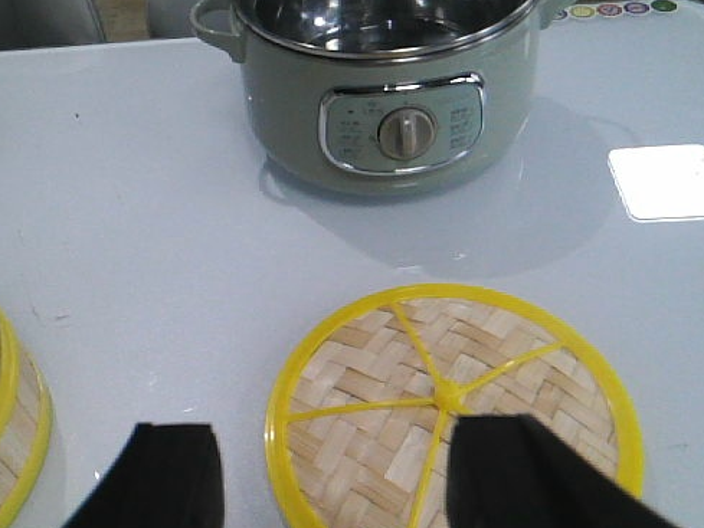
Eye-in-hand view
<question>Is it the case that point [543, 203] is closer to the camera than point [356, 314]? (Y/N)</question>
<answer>N</answer>
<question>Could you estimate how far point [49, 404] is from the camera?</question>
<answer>46.1 cm</answer>
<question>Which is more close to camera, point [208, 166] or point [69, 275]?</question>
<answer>point [69, 275]</answer>
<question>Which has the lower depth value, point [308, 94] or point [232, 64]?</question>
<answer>point [308, 94]</answer>
